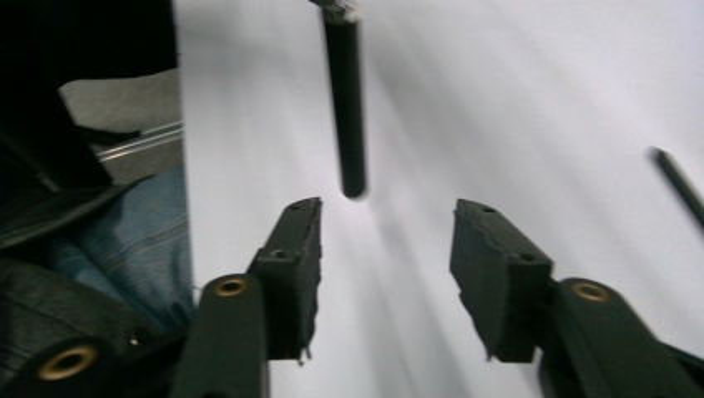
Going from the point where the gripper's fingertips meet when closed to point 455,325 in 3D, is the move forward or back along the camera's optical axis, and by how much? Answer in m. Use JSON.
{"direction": "forward", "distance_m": 0.035}

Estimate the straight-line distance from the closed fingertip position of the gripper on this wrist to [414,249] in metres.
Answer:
0.062

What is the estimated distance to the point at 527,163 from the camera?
0.606 ft

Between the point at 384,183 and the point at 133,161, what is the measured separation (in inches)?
43.54

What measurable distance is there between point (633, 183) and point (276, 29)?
25.8 cm

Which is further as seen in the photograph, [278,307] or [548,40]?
[548,40]

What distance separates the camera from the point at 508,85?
21.6 centimetres

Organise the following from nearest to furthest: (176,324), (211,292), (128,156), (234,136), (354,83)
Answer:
(211,292)
(354,83)
(234,136)
(176,324)
(128,156)

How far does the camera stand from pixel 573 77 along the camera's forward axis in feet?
0.697

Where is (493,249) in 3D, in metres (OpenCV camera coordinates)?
(0.030, 0.011, 0.076)

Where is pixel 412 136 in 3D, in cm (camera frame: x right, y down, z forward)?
(3.5, -3.5, 20.5)

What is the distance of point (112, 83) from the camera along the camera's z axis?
122.2cm

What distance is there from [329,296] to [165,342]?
0.102 m

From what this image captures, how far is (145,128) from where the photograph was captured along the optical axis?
1.091 m

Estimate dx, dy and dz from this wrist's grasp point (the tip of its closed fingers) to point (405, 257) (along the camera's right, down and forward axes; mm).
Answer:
(16, 21, 54)

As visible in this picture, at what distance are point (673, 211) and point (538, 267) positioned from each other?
0.464ft

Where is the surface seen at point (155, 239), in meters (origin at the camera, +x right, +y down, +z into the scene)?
(-0.164, 0.034, 0.300)

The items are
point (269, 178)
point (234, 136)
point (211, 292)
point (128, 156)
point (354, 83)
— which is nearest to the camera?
point (211, 292)

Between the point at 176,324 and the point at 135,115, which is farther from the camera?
the point at 135,115

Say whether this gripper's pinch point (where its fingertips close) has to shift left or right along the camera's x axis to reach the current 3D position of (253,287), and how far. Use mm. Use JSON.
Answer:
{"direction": "left", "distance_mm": 27}

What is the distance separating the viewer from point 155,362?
6.2cm

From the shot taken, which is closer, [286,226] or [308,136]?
[286,226]

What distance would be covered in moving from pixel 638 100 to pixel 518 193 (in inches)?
3.66

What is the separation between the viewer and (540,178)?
0.586 feet

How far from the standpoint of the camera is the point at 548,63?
221 mm

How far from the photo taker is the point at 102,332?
0.230 meters
